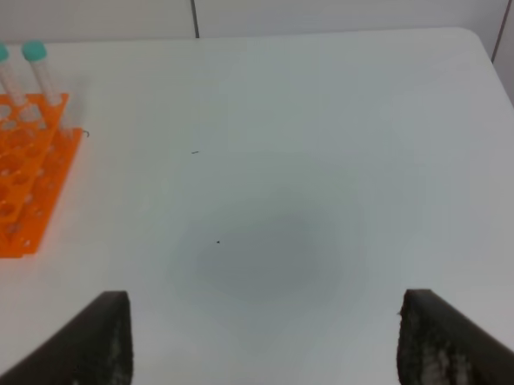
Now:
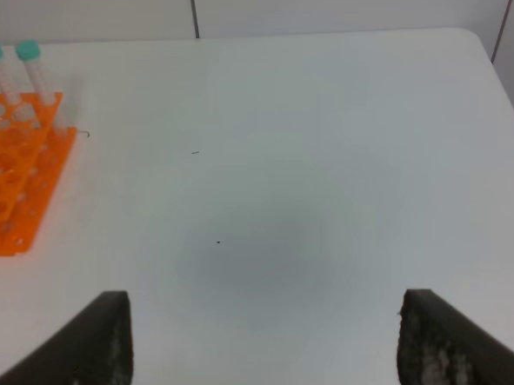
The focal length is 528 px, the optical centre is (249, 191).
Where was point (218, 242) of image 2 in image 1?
[226, 243]
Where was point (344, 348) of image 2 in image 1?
[355, 350]
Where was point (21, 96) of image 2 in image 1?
[27, 96]
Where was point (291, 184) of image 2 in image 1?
[299, 184]
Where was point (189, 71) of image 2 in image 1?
[194, 71]
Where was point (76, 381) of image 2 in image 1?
on the gripper
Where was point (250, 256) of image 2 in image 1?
[259, 257]
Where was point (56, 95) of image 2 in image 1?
[62, 96]
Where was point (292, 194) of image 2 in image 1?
[300, 194]
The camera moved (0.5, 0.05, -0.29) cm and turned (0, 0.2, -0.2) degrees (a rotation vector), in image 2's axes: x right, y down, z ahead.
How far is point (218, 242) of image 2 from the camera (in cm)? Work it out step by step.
Match in image 1: (226, 243)
Lens distortion: small
Without the rotation = (226, 243) rotated by (0, -0.2, 0.2) degrees = (224, 243)
Parallax in x = 224 - 218 = 6 px, too small to triangulate
Depth by eye ≈ 45.4 cm
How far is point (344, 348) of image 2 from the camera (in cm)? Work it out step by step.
Match in image 1: (355, 350)
Lens distortion: small
Without the rotation = (355, 350) rotated by (0, -0.2, 0.2) degrees = (353, 350)
Parallax in x = 353 - 344 = 9 px, too small to triangulate
Depth by eye ≈ 38.5 cm
